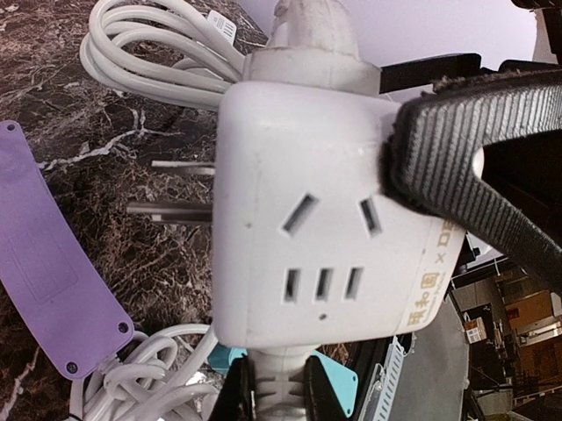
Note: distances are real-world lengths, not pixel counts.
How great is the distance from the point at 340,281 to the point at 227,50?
0.124 metres

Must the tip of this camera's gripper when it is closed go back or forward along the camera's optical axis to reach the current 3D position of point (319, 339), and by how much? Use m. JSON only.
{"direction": "back", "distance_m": 0.032}

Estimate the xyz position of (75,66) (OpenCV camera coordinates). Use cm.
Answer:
(-18.3, -13.5, 21.6)

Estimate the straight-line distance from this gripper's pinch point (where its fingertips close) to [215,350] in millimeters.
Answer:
127

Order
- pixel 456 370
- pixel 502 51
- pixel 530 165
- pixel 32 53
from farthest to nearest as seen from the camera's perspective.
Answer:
1. pixel 456 370
2. pixel 502 51
3. pixel 32 53
4. pixel 530 165

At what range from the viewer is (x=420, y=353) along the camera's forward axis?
45.7cm

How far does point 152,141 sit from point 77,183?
0.084m

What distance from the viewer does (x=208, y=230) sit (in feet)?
0.854

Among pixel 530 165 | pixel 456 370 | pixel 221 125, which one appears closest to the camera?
pixel 221 125

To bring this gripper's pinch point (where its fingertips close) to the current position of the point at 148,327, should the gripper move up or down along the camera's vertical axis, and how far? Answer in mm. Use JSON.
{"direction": "down", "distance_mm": 27}

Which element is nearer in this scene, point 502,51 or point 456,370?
point 502,51

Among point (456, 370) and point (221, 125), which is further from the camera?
point (456, 370)

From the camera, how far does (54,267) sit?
12.6 centimetres

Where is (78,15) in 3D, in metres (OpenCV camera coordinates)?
(-0.212, -0.214, 0.232)

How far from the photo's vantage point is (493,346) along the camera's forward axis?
8.033 ft

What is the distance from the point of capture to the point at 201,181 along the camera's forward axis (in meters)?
0.276

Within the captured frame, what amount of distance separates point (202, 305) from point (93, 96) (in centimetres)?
20.5

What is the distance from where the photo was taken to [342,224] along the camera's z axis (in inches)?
2.05

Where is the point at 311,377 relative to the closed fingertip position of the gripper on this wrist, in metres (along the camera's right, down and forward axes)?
(0.008, -0.007, -0.016)

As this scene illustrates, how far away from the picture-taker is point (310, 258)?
0.053 meters

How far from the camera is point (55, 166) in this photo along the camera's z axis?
18.0 centimetres

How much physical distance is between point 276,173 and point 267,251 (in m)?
0.014

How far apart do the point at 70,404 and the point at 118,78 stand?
0.186m

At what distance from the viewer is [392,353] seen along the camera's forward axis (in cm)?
39.1

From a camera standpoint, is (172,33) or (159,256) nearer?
(172,33)

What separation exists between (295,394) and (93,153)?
0.220 meters

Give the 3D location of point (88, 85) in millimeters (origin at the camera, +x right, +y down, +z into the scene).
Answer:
(-167, -114, 220)
